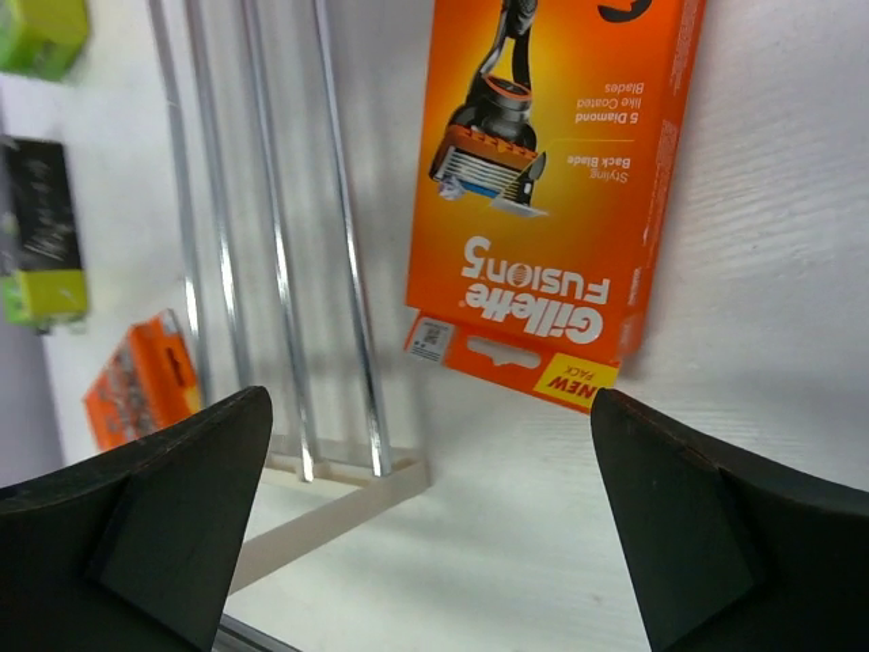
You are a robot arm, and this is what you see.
To place the orange box at [545, 182] at the shelf bar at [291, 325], would a person move it down or up in the picture?

down

Name the horizontal side of the orange box at [545, 182], as seen in the picture, where the gripper is.

left

is the shelf bar on the left or right of the robot's hand in this shot?

left

